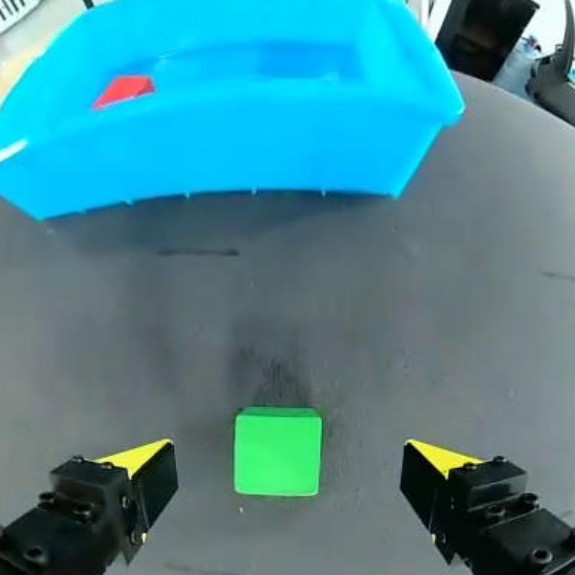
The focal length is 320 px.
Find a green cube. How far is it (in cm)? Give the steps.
Position in the image: (277, 453)
Edges: (234, 452), (321, 452)
Apparent size = 321 - 234 = 87 px
Real size ≈ 2.8 cm
Depth = focal length × real size / apparent size = 320 × 2.8 / 87 = 10.3 cm
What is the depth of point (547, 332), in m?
0.135
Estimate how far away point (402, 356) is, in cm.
13.1
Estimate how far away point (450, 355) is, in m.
0.131
